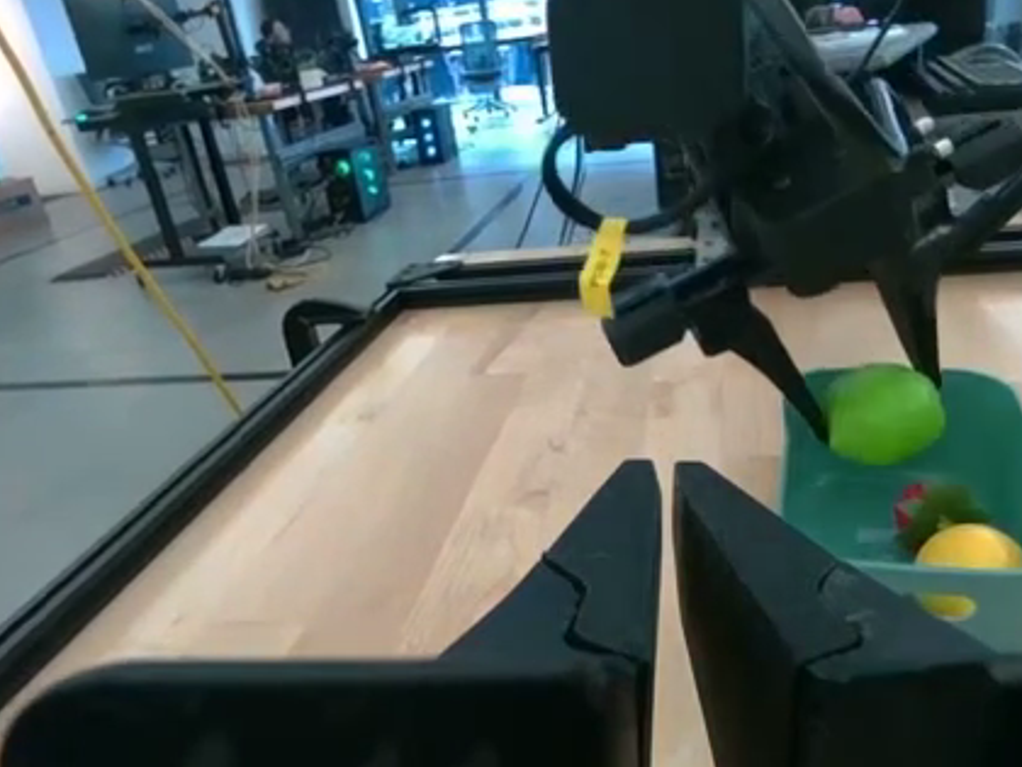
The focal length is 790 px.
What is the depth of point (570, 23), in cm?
22.6
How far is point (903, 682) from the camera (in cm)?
4.4
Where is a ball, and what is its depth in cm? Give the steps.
Pixel: (886, 398)
Edge pixels: (828, 415), (945, 415)
Size in the image = 945 - 828 = 117 px
Physical size ≈ 4.7 cm
Depth = focal length × physical size / size in the image = 790 × 4.7 / 117 = 31.7 cm
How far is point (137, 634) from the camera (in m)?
0.361
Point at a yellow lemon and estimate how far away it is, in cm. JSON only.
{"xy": [967, 544], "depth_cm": 29.0}
